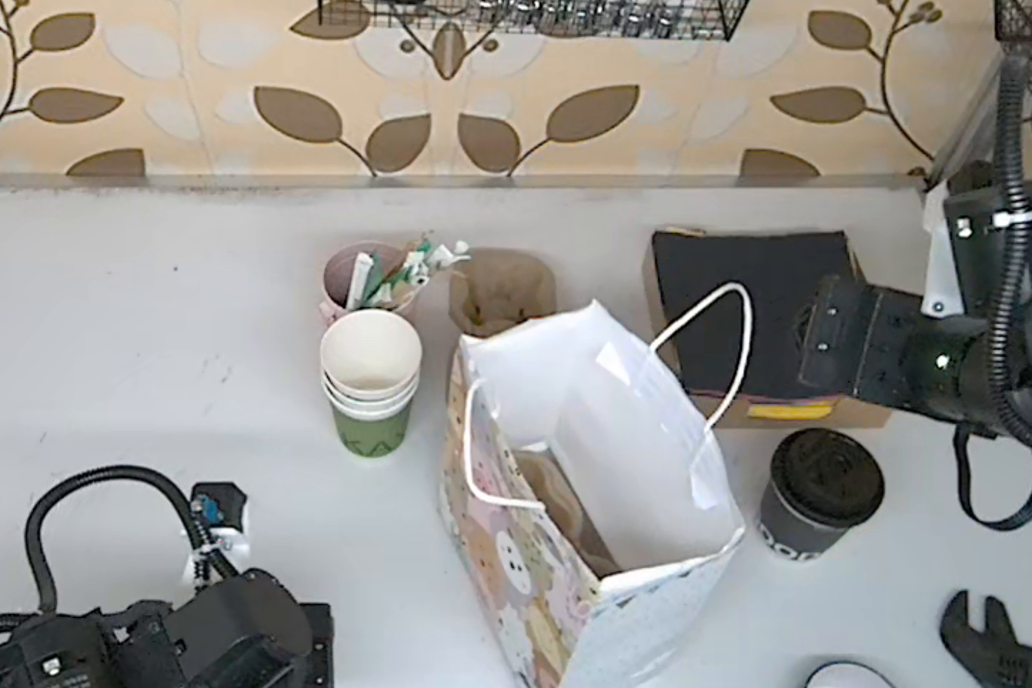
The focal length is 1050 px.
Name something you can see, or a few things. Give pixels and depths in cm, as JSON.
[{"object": "white paper gift bag", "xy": [591, 521], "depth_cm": 90.0}, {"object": "pulp cup carrier", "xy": [553, 490], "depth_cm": 91.8}, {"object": "black adjustable wrench", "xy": [1014, 670], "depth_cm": 85.7}, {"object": "stack of paper cups", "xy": [368, 366], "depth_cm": 96.7}, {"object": "stack of pulp cup carriers", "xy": [494, 289], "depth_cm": 110.3}, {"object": "pink cup of sachets", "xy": [356, 274], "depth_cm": 90.0}]
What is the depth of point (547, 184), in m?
1.268
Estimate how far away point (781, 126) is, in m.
1.193
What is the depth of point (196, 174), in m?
1.257
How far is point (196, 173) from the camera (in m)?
1.254
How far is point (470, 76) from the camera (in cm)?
115.2
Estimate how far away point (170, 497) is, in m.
0.684
